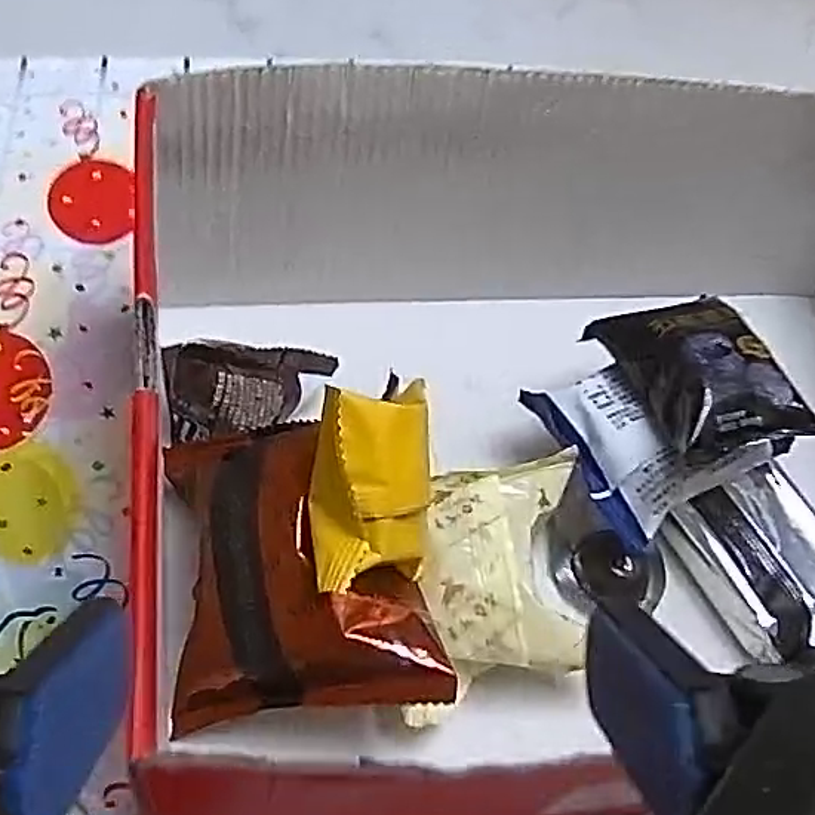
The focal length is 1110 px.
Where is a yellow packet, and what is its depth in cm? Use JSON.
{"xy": [372, 473], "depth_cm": 28.8}
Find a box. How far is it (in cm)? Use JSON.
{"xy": [522, 166], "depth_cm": 38.3}
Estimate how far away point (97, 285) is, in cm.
41.9
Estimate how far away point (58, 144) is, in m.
0.47
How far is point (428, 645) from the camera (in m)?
0.30
